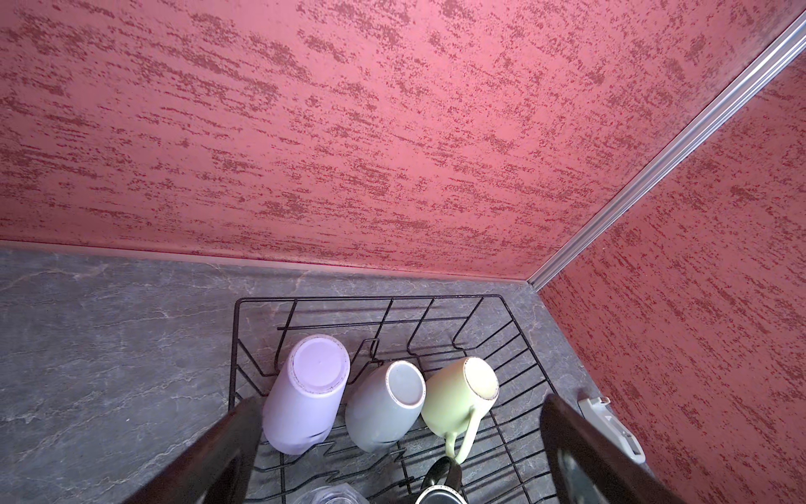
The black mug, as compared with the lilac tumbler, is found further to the right in the image.
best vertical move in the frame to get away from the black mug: up
